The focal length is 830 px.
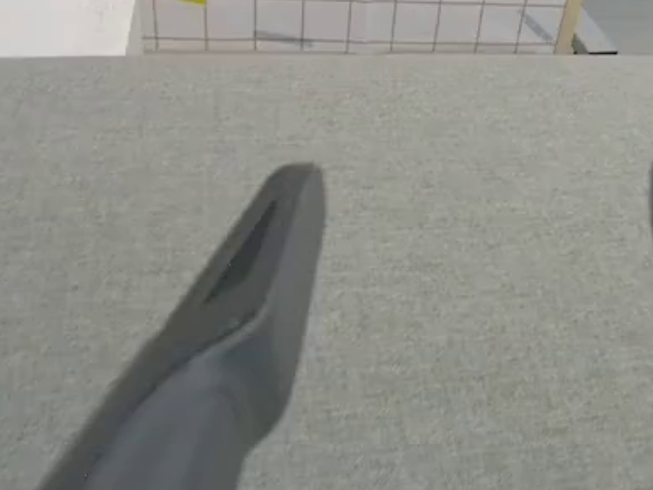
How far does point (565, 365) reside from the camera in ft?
0.758

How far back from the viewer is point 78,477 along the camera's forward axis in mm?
71

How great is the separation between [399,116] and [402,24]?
604mm

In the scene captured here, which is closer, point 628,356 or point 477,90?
point 628,356

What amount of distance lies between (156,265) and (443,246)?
87mm

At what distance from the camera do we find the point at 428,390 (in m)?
0.225

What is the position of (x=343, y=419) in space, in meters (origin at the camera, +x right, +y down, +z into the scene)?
(0.005, 0.043, 0.218)

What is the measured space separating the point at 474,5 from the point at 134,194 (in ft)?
2.256

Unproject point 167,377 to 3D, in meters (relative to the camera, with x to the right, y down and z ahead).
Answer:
(-0.014, 0.012, 0.081)

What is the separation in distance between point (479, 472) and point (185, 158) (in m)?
0.151

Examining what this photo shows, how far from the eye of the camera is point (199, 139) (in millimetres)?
305

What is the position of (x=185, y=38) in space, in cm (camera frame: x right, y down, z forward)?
(-14.8, -22.2, 88.5)

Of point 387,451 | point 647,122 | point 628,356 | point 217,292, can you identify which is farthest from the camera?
point 647,122

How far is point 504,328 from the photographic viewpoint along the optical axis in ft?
0.790

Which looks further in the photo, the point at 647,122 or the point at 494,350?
the point at 647,122

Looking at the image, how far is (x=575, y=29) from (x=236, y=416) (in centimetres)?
97.3

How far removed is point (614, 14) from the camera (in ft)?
3.669

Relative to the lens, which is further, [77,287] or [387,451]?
[77,287]

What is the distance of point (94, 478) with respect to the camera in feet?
0.233

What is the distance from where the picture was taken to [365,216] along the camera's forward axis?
27.6cm

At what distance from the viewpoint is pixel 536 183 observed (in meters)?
0.292

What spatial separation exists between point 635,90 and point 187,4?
60.6 centimetres

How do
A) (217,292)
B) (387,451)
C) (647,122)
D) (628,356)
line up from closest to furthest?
(217,292)
(387,451)
(628,356)
(647,122)
